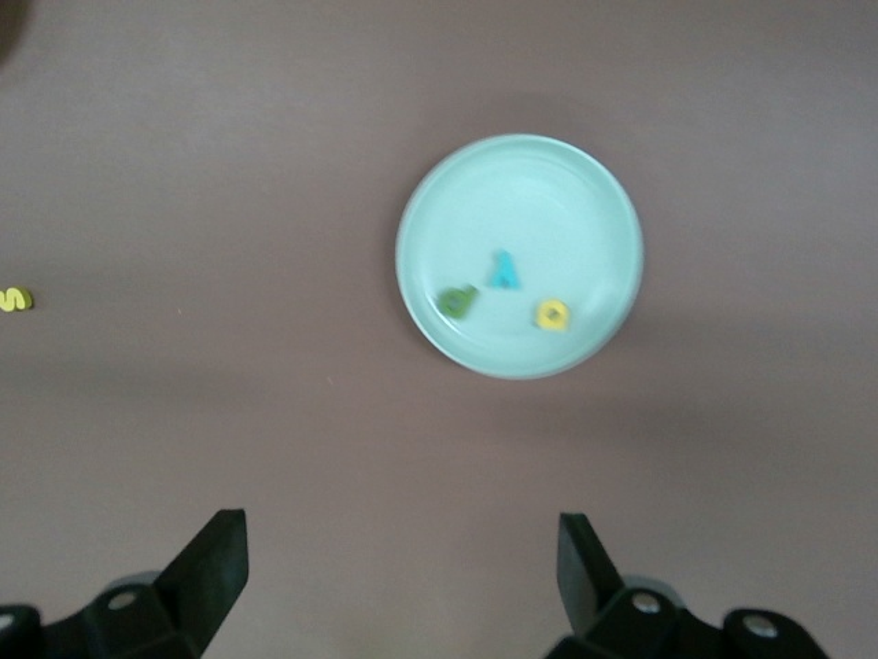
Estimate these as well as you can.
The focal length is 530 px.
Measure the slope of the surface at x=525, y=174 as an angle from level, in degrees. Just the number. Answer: 12
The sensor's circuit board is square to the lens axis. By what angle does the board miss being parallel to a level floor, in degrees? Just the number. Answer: 14
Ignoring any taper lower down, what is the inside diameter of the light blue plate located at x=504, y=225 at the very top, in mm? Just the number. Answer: 190
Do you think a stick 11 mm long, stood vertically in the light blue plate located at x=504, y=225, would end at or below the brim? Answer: yes
